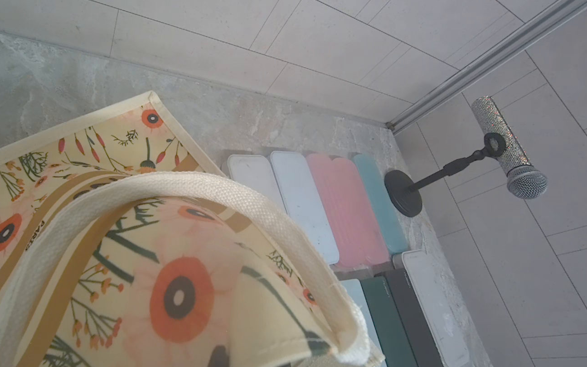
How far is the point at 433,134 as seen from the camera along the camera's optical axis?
2.964ft

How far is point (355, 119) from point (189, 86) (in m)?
0.474

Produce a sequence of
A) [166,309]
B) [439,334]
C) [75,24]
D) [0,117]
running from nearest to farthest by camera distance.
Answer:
[166,309] → [0,117] → [75,24] → [439,334]

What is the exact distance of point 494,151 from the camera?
66.1 centimetres

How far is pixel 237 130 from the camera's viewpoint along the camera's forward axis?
0.548m

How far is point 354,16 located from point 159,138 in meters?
0.404

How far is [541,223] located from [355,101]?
18.06 inches

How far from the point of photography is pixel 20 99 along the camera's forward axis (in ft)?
1.082

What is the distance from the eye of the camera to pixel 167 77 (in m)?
0.495

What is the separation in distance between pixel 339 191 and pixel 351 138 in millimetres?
191

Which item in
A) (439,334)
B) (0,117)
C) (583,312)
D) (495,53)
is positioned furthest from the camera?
(495,53)

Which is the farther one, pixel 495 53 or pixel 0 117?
pixel 495 53

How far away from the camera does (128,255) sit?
5.85 inches

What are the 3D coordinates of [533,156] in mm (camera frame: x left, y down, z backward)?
(-505, -56, -781)

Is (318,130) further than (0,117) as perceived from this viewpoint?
Yes

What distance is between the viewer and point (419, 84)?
0.845 meters

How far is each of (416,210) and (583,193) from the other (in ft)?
0.938

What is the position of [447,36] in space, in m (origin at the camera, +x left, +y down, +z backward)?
(-0.310, -0.290, -0.716)

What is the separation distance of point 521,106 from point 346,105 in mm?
369

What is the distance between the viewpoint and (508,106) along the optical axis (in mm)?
811

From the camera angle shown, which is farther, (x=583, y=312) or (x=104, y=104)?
(x=583, y=312)

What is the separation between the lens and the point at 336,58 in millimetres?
653

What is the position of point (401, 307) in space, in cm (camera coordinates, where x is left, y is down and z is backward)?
(-18.7, 21.1, -60.2)
